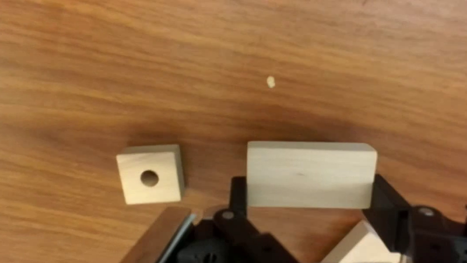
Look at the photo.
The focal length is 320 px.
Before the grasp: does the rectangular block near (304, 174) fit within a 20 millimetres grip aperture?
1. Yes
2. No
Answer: 2
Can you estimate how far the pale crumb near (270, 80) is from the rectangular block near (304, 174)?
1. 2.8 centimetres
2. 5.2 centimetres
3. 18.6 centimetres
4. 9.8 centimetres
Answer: 2
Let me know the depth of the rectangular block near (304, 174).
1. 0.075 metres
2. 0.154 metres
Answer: 2
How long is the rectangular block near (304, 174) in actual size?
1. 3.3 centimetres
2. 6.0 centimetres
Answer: 2
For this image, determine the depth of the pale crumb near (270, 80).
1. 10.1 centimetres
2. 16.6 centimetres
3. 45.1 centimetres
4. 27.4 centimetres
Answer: 2
